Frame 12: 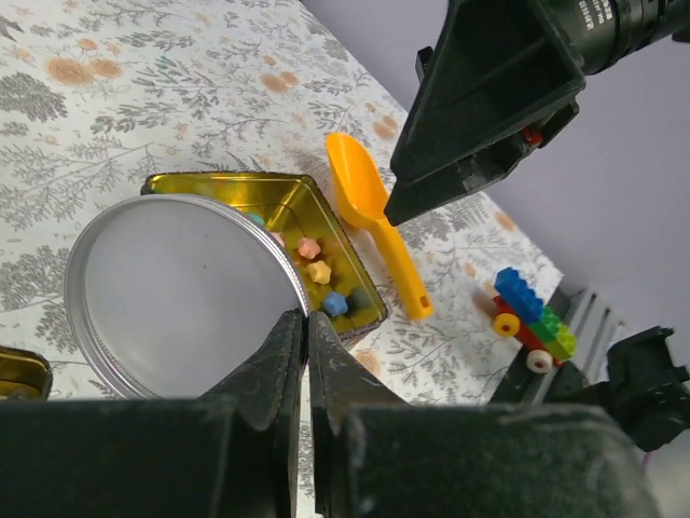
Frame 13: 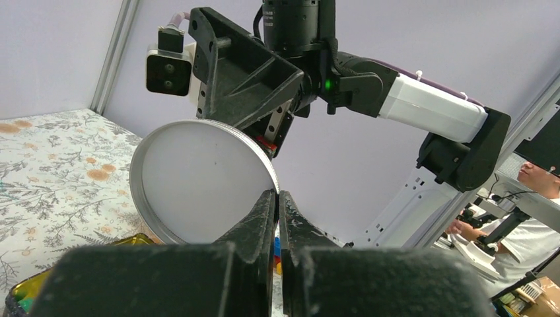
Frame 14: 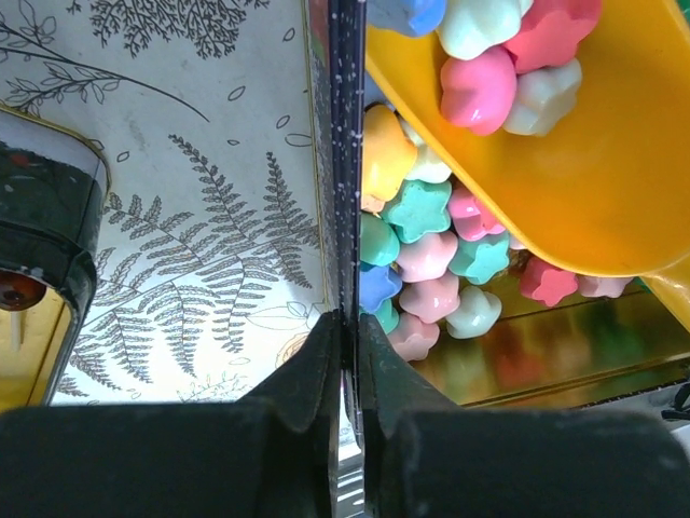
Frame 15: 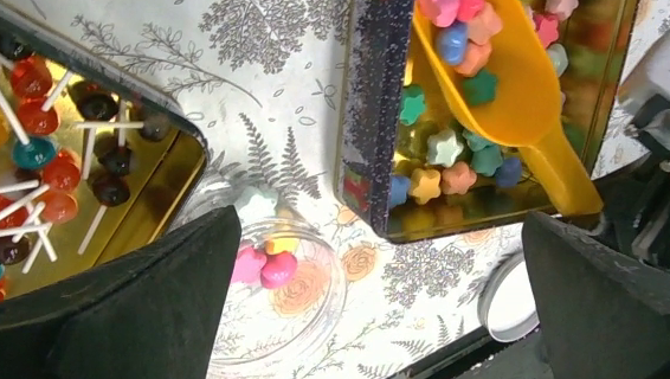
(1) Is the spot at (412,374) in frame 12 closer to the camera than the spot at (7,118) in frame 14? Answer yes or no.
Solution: no
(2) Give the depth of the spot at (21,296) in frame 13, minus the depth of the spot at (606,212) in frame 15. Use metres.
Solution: 0.070 m
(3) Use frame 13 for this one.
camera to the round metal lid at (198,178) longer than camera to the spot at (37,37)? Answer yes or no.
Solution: no
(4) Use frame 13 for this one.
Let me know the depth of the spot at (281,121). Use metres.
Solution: 0.235 m
